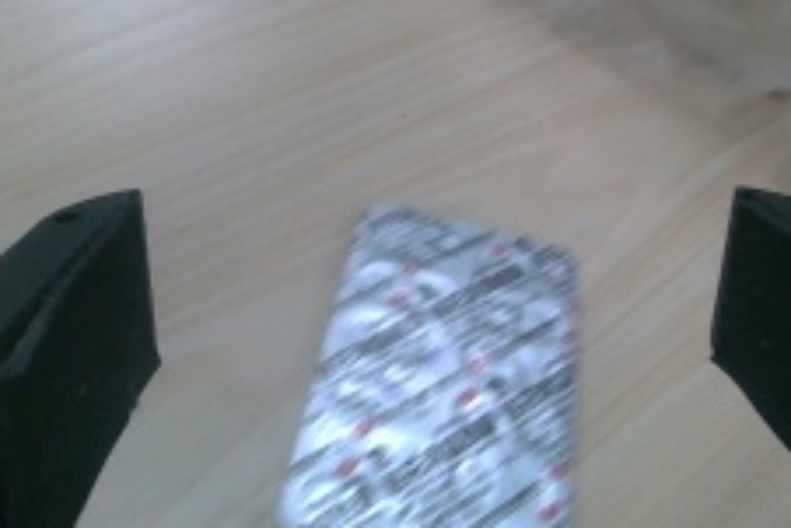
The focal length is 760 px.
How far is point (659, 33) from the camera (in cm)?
25.8
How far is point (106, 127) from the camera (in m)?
0.215
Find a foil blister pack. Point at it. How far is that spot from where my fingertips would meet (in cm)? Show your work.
Where the fingertips would meet: at (425, 236), depth ≈ 11.4 cm
Foil blister pack: at (428, 473), depth ≈ 15.7 cm
Forward = object depth − fingertip depth = 15.7 − 11.4 = 4.3 cm
Right of the fingertips ≈ 0.4 cm
Down from the fingertips ≈ 5.2 cm
Total distance = √(forward² + right² + down²) = √(4.3² + 0.4² + 5.2²) = 6.8 cm
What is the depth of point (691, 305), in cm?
19.9
